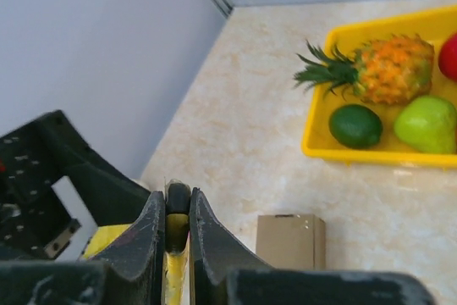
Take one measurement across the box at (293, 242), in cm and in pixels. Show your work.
True span ≈ 10.0 cm
Opposite edges: (256, 242), (324, 242)
Apparent span = 324 - 256 = 68 px
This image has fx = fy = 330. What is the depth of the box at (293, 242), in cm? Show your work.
Distance = focal length · true span / apparent span = 330 · 10.0 / 68 = 48.5 cm
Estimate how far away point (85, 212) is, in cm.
83.9
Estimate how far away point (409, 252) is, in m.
0.44
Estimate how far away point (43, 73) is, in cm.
68.9
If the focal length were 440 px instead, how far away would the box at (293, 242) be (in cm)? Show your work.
Distance = focal length · true span / apparent span = 440 · 10.0 / 68 = 64.7 cm
